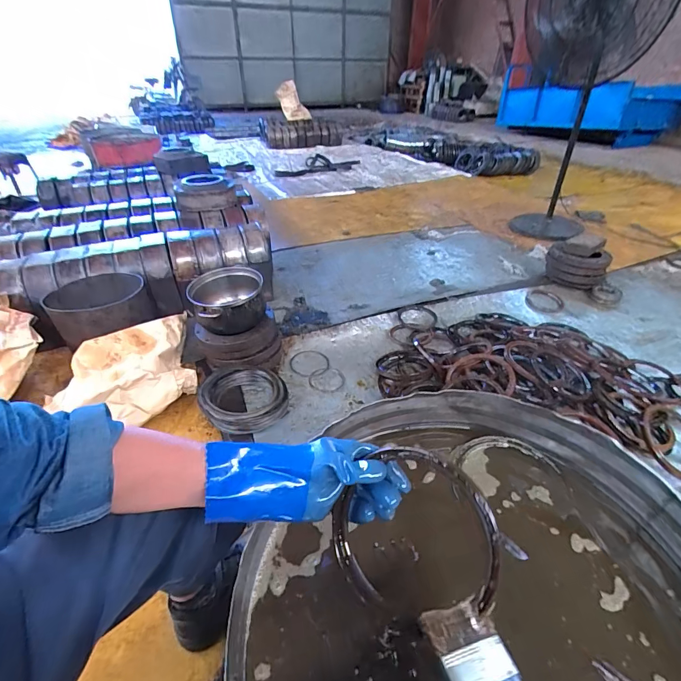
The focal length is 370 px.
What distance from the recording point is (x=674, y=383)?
115.2cm

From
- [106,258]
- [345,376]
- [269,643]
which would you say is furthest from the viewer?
[106,258]

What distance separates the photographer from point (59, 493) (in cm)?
31.3

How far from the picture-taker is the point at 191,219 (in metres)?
1.643

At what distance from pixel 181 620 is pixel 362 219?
217.3cm

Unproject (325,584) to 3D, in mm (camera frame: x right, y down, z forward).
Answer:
(-18, 299, 458)

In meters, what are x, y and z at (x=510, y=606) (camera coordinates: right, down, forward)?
(0.203, 0.317, 0.445)

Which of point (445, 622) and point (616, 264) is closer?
point (445, 622)

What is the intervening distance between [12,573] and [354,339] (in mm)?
1008

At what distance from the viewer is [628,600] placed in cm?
45.6

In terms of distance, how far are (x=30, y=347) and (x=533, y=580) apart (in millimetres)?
1291

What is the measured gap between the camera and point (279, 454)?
40.8 centimetres

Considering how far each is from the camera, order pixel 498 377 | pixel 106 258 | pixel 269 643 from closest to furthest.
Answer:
pixel 269 643 → pixel 498 377 → pixel 106 258

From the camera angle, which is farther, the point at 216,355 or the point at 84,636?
the point at 216,355

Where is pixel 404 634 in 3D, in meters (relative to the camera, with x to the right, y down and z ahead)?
(0.072, 0.332, 0.423)

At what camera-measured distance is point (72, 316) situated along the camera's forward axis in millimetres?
1063

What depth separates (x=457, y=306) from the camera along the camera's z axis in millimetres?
1448

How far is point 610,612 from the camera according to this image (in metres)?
0.447

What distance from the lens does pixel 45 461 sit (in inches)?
12.25

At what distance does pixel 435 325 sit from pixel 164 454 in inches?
43.26

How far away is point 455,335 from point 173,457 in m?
1.098

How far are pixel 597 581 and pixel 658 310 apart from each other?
151.9 centimetres

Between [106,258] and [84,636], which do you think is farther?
[106,258]
